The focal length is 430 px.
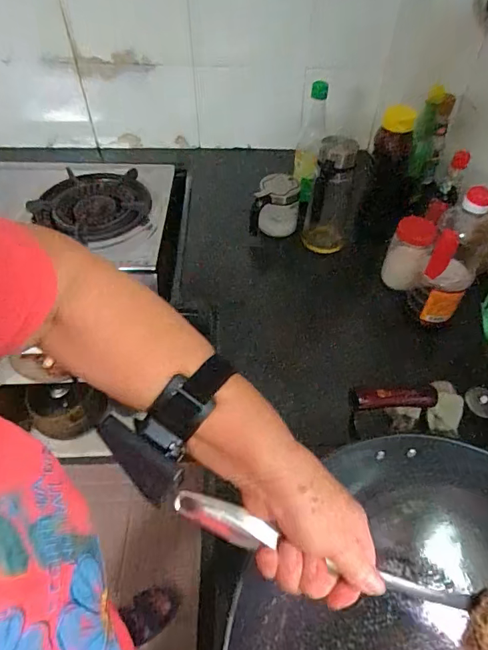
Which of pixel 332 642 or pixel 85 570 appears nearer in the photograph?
pixel 85 570

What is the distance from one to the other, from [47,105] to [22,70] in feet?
0.26

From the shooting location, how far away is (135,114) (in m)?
1.08

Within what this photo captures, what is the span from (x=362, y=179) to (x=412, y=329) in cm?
27.5

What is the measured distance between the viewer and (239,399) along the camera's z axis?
0.31 m

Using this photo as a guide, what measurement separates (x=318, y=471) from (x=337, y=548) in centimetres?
5.0

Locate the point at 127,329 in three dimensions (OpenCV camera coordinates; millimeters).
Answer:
(-79, 2, 297)

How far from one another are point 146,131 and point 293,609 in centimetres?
111.4

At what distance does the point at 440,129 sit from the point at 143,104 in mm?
694

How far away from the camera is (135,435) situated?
31.7cm

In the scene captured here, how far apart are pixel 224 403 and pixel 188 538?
992 millimetres

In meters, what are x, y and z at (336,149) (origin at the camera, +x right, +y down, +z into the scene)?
(0.146, -0.277, 0.654)

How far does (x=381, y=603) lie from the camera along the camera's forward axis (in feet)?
1.58

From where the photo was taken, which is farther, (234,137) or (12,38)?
(234,137)

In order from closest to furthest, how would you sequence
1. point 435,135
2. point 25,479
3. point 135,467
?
point 25,479 → point 135,467 → point 435,135

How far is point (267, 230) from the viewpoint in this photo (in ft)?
2.73

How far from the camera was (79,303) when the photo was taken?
293 millimetres

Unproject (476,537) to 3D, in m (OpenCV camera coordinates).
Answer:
(0.282, 0.255, 0.511)

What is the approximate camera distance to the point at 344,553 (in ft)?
0.99

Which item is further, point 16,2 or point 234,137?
point 234,137

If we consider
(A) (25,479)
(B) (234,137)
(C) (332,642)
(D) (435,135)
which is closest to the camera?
(A) (25,479)

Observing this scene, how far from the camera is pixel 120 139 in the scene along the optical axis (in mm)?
1049

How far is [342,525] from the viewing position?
301mm
